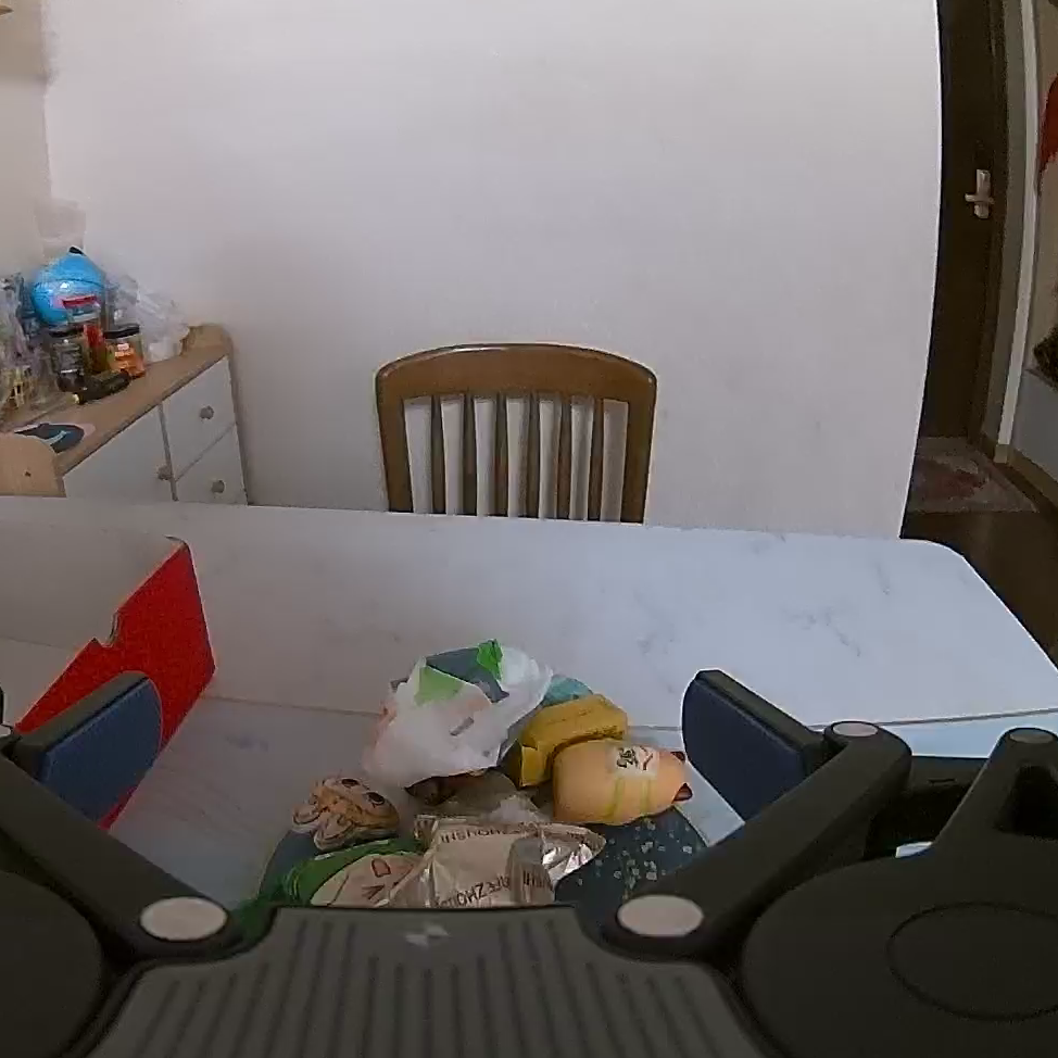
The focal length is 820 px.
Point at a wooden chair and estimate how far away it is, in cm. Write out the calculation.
Pixel: (519, 436)
Endpoints: (378, 423), (651, 437)
Size in the image = √((651 - 378)² + (437 - 423)²) = 273 px
Physical size ≈ 43.0 cm
Distance = focal length · physical size / size in the image = 820 · 43.0 / 273 = 129.2 cm
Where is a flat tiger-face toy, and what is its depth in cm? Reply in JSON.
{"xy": [340, 809], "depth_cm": 40.6}
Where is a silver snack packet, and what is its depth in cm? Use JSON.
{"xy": [495, 863], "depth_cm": 31.3}
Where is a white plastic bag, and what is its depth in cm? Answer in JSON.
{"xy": [457, 713], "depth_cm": 39.6}
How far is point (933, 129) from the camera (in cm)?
107.2
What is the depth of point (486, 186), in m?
1.250
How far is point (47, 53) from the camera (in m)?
1.253
